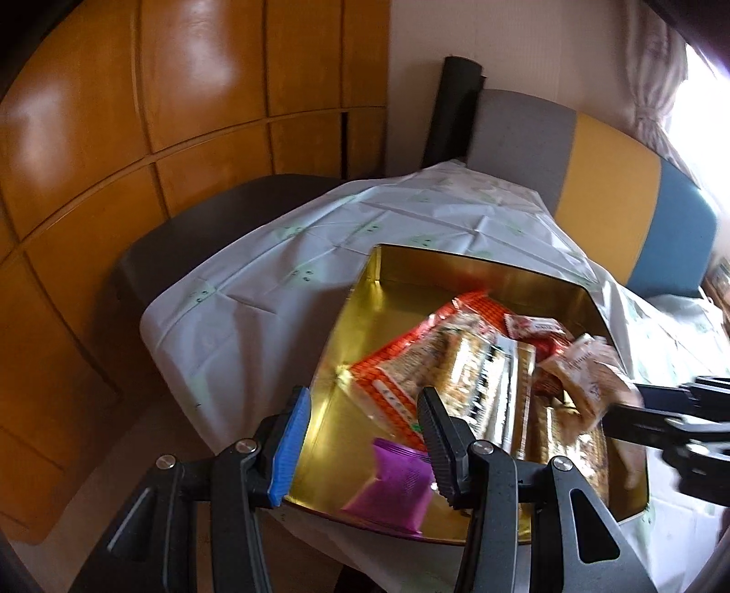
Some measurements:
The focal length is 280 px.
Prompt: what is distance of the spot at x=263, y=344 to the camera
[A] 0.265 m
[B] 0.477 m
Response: [A] 0.265 m

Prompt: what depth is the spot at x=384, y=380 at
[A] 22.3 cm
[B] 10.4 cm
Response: [A] 22.3 cm

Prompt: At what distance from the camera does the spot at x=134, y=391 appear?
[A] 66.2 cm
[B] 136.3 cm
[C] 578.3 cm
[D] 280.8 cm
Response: [A] 66.2 cm

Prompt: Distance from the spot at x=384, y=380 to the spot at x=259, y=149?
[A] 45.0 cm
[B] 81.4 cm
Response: [B] 81.4 cm

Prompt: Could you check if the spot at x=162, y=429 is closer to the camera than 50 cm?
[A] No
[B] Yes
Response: [A] No

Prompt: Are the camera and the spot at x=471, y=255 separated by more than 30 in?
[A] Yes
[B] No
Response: [B] No

